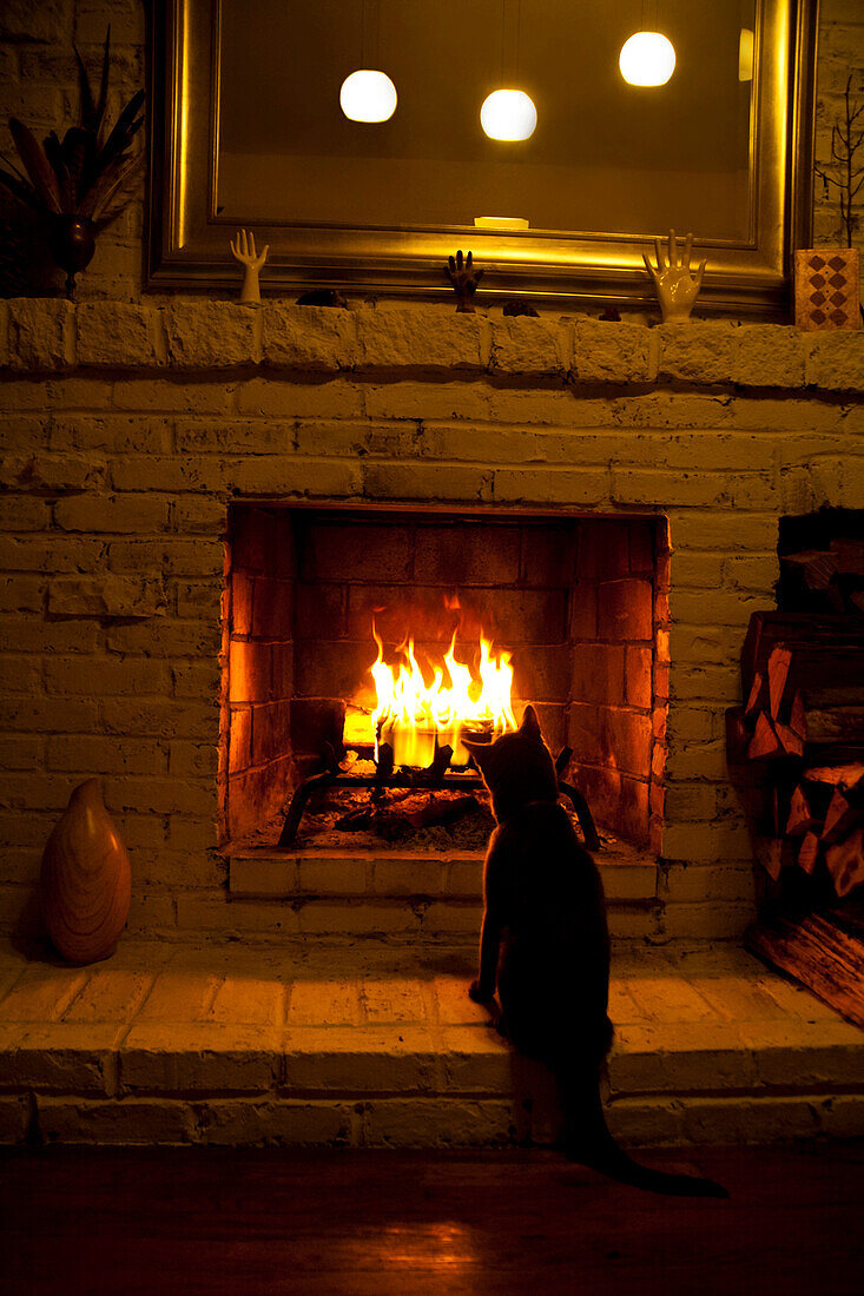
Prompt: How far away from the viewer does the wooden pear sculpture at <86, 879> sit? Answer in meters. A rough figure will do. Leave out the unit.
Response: 1.5

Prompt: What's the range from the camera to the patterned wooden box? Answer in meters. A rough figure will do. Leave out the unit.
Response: 1.7

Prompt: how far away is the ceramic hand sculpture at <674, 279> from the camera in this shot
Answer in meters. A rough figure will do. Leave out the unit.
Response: 1.7

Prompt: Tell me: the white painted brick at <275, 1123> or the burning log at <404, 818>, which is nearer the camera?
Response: white painted brick

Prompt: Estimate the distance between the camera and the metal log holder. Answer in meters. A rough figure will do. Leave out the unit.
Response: 1.8

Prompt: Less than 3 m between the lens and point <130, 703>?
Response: Yes.

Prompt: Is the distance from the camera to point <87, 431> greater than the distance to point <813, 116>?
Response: No.

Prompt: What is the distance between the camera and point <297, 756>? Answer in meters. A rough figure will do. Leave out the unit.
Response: 2.0

